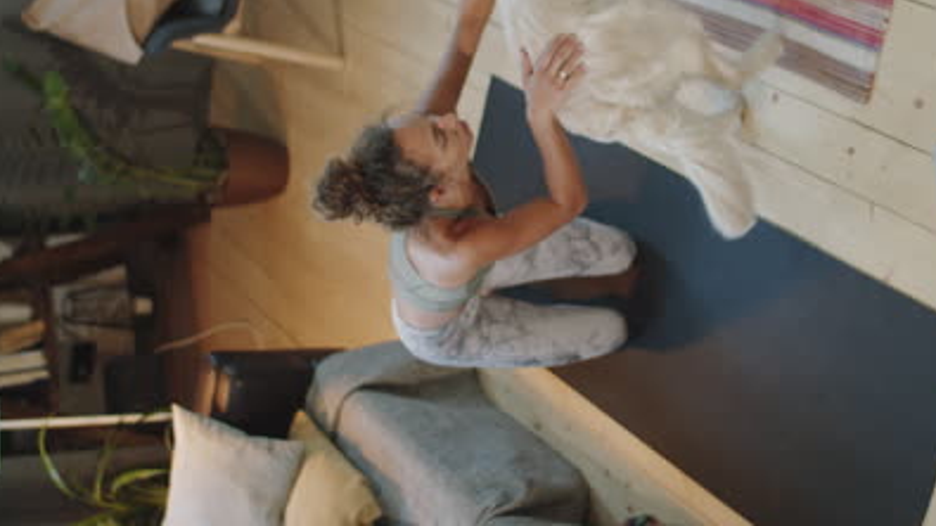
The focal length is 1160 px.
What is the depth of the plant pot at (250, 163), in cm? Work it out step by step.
Endpoints: (234, 129), (234, 207)
True size ≈ 26.2 cm
Apparent size = 207 - 129 = 78 px
Depth = focal length * true size / apparent size = 1160 * 26.2 / 78 = 389.6 cm
